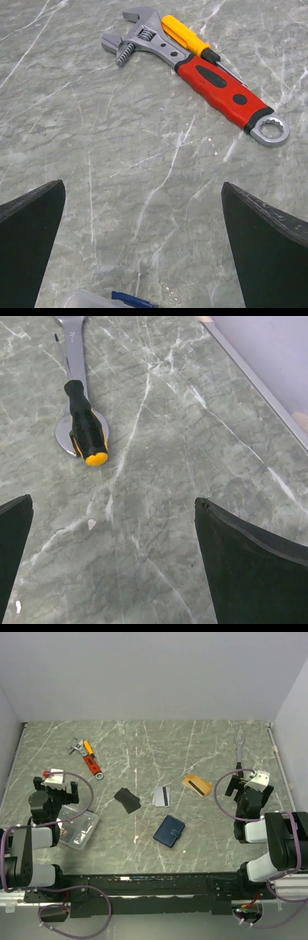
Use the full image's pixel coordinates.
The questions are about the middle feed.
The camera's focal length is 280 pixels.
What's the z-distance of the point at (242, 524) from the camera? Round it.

4 inches.

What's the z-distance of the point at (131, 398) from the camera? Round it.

11 inches.

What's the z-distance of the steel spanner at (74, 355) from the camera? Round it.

11 inches.

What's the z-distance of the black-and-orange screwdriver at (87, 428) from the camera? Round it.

9 inches.

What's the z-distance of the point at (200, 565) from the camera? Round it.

8 inches.

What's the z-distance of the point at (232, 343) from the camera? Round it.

14 inches.

